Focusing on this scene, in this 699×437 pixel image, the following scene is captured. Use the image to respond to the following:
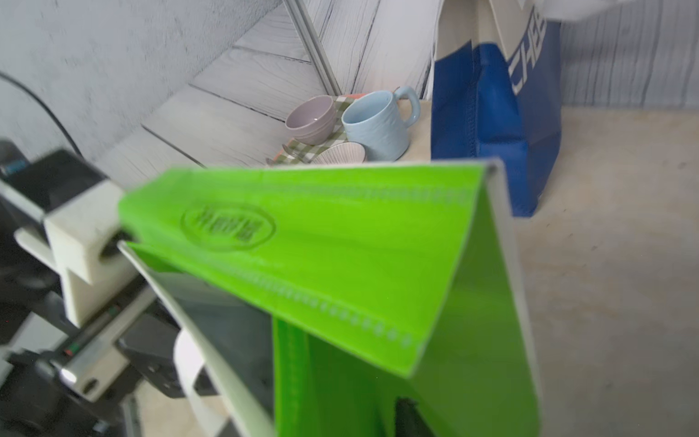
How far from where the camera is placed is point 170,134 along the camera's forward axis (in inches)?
24.21

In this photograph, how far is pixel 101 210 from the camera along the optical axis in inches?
4.39

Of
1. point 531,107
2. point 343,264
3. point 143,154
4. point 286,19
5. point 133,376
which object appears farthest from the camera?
point 286,19

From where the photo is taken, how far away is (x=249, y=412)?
0.218 feet

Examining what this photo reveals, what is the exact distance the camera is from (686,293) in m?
0.26

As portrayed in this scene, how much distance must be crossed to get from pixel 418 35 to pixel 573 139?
29.8 cm

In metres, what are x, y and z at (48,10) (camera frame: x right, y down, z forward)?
(-0.476, -0.306, 0.461)

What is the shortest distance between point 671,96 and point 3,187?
59.8cm

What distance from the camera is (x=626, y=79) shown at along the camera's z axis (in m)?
0.41

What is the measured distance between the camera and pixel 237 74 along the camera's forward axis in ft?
2.19

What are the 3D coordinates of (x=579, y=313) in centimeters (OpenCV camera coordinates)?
(20.0, 7.9, 28.2)

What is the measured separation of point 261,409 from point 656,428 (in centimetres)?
29.1

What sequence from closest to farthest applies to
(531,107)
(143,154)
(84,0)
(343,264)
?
(343,264), (531,107), (84,0), (143,154)

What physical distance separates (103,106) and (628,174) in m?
0.78

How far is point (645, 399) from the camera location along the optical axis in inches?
9.09

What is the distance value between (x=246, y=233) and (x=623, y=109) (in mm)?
505

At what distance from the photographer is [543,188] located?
377 mm

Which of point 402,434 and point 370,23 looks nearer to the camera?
point 402,434

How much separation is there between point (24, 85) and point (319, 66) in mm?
559

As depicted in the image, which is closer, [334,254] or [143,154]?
[334,254]

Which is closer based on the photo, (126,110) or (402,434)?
(402,434)

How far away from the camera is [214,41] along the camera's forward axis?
0.62 meters

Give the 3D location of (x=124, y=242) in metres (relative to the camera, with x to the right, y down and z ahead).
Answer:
(-0.087, 0.009, 0.111)
